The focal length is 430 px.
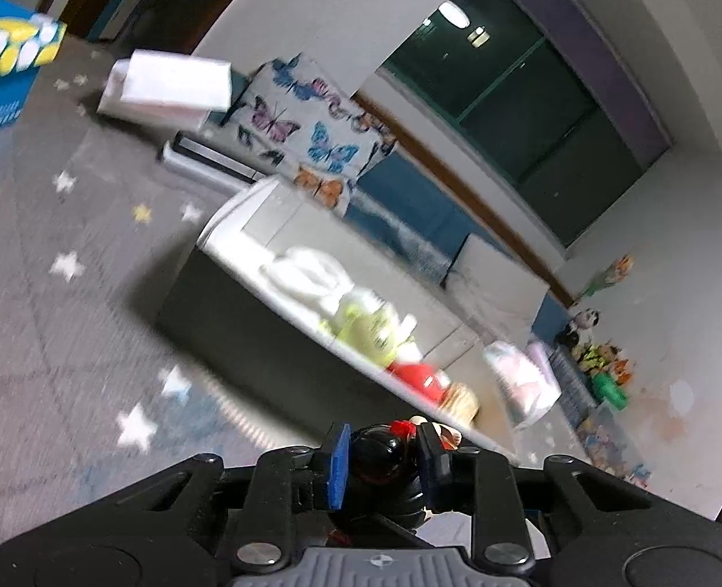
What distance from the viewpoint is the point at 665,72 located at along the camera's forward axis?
1970 millimetres

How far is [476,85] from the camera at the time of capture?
248.8 centimetres

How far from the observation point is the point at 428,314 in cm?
44.0

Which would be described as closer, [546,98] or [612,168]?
[546,98]

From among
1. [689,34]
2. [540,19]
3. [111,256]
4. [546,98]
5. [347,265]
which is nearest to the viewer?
[111,256]

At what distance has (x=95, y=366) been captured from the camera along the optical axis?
7.66 inches

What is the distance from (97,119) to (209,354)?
0.319m

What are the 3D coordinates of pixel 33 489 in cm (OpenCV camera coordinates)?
(-14.1, 7.8, 12.5)

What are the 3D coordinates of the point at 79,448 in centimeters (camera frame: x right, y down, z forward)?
(-13.3, 6.8, 15.6)

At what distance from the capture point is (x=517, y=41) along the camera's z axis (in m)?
2.312

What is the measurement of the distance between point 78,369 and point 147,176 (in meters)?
0.238

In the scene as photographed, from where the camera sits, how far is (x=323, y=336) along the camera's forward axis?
0.780ft

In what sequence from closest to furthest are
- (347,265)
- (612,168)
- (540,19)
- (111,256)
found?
1. (111,256)
2. (347,265)
3. (540,19)
4. (612,168)

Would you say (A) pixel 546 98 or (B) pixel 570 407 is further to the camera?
(A) pixel 546 98

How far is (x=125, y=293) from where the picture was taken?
0.810 feet

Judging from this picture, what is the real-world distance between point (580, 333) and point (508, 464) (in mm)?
2740

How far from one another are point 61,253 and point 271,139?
1418 mm

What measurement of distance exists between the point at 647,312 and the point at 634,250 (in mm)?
536

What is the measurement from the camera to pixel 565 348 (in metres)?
2.424

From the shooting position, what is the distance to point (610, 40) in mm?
2184

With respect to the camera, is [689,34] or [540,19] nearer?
[689,34]

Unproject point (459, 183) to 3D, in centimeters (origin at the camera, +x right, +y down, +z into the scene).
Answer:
(57.4, -65.5, 241.0)

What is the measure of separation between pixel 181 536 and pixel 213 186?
43.4 cm
